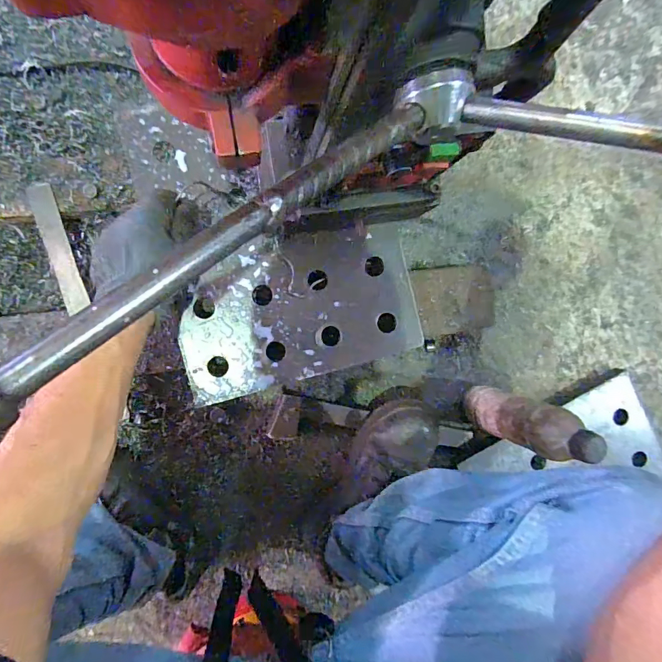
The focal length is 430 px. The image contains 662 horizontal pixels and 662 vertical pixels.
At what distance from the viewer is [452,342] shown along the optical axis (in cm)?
67.4

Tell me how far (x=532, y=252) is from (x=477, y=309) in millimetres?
138

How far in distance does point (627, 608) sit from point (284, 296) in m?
0.410

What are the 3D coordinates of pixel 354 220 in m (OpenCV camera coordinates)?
(0.028, -0.137, 0.529)

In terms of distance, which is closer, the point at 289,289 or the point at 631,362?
the point at 289,289

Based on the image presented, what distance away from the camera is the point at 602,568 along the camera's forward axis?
30.6 centimetres

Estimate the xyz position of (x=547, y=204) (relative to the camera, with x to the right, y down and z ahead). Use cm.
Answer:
(34.3, -20.3, 70.9)

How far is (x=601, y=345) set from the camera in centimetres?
72.5

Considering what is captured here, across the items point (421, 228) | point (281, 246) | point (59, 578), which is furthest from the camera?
point (421, 228)

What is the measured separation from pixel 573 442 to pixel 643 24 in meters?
0.696

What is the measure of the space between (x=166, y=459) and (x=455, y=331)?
46.9cm

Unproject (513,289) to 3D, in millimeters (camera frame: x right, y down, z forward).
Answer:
(291, -67, 709)

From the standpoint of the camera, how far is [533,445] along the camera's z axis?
53.2 centimetres

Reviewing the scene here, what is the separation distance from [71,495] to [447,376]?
0.537 meters

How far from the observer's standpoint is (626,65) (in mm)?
723

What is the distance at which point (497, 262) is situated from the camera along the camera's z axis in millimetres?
700

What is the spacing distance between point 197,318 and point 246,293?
0.220 ft

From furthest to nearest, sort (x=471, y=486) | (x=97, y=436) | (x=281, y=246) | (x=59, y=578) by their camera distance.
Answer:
(x=281, y=246), (x=471, y=486), (x=97, y=436), (x=59, y=578)

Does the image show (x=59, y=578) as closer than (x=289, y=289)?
Yes

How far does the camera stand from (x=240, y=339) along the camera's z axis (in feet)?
1.723

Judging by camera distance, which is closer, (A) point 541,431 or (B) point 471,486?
(B) point 471,486

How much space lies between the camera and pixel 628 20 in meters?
0.723

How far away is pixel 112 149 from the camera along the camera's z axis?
571 mm
